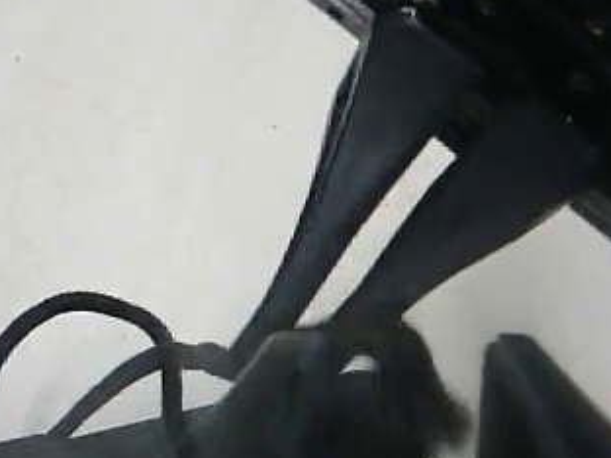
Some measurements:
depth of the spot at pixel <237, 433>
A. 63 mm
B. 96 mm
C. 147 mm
B
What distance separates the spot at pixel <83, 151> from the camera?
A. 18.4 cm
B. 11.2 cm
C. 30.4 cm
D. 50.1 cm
D
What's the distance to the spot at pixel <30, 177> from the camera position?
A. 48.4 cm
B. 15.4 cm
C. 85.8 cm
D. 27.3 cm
A
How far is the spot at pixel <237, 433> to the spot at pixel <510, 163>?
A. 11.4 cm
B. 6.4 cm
A
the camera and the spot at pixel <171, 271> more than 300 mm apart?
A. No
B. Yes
B
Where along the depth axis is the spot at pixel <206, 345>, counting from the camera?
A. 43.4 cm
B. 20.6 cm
A
